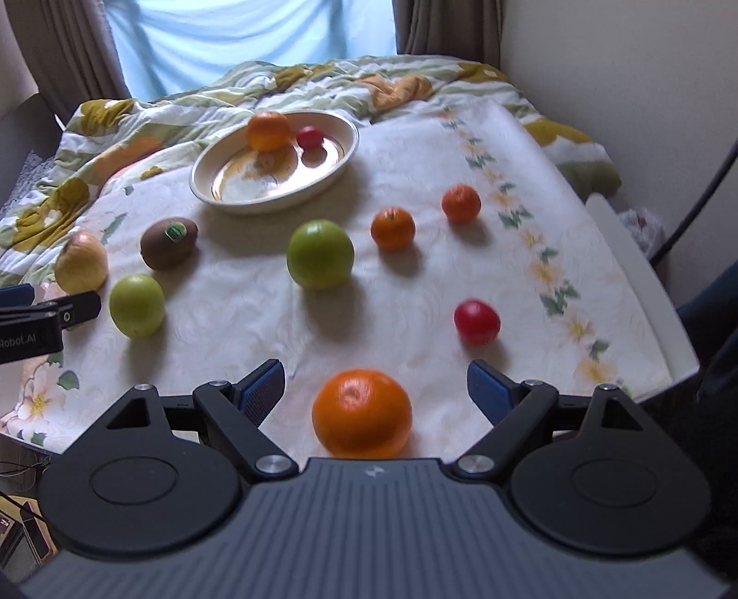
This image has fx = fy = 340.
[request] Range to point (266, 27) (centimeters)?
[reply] Around 115.8 centimeters.
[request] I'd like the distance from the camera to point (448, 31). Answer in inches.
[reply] Looks like 45.3 inches.
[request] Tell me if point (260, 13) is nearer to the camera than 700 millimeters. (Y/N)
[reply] N
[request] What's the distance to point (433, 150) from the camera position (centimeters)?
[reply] The depth is 38.3 centimeters.
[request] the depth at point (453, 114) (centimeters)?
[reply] Roughly 44.0 centimeters from the viewpoint.
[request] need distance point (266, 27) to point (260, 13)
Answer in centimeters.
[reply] The distance is about 7.9 centimeters.
